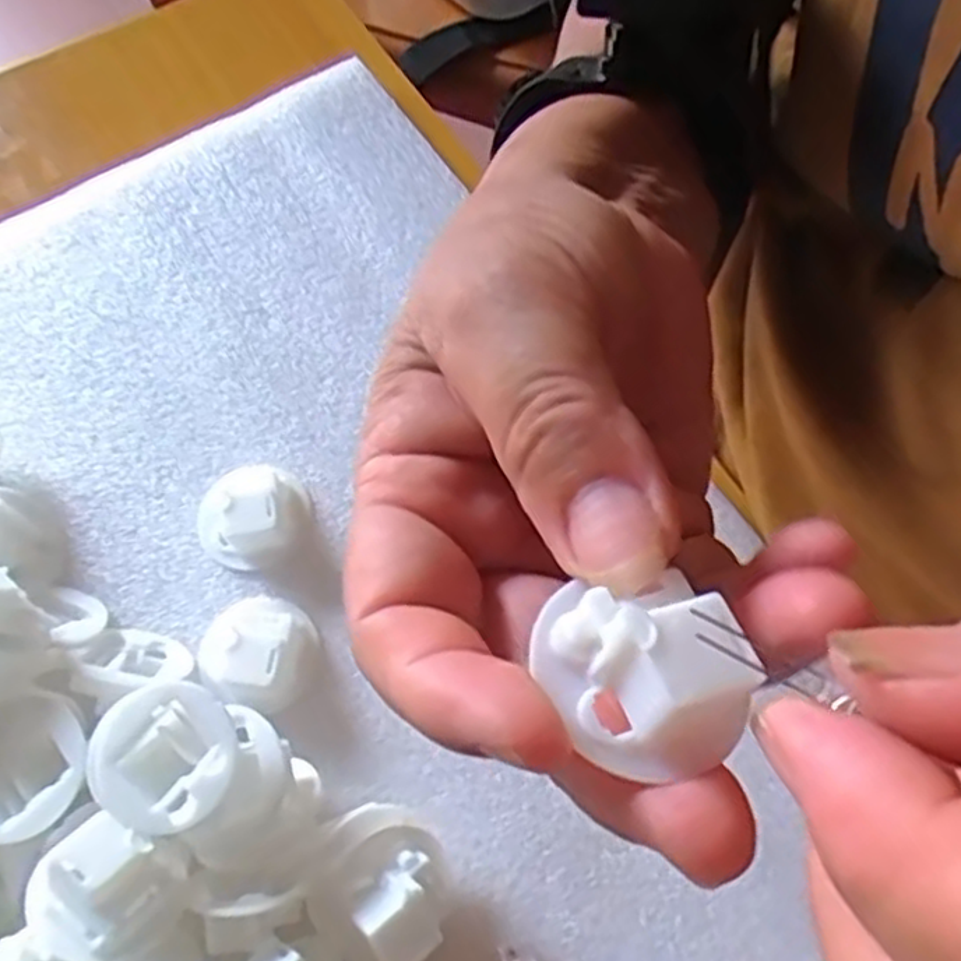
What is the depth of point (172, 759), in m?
0.208
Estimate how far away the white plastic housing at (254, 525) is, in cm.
27.0
